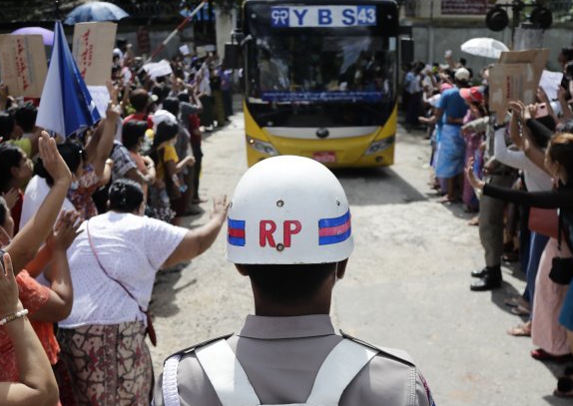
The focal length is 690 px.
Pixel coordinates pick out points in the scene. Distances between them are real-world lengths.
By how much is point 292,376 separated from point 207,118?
14.1m

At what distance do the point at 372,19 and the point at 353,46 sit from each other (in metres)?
0.44

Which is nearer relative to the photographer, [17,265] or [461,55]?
[17,265]

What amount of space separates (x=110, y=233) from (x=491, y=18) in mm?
8005

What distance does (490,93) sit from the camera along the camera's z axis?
4810mm

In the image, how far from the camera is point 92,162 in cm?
458

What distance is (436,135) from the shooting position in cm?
943

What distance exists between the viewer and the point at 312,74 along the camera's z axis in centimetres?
967

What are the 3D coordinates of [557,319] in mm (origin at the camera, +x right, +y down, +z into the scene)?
(1758, 758, 4396)

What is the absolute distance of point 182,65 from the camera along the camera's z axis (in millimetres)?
14841

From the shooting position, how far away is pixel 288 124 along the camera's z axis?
973cm

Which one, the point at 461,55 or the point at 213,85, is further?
the point at 461,55

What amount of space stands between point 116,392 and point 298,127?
6628 millimetres

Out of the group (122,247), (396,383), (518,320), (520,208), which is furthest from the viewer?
(520,208)

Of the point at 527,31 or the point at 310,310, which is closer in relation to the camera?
the point at 310,310

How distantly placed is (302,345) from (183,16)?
76.7ft

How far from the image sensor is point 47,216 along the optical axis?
266cm

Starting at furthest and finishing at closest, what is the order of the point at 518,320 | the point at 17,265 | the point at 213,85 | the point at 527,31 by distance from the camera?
the point at 213,85, the point at 527,31, the point at 518,320, the point at 17,265

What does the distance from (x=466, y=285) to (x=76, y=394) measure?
3.66m

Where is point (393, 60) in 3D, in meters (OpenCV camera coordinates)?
(1.52, -2.02, 9.68)

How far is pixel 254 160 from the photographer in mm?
10145

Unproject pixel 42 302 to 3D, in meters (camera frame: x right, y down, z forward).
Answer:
(-0.93, 0.38, 2.65)

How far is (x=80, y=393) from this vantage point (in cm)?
351
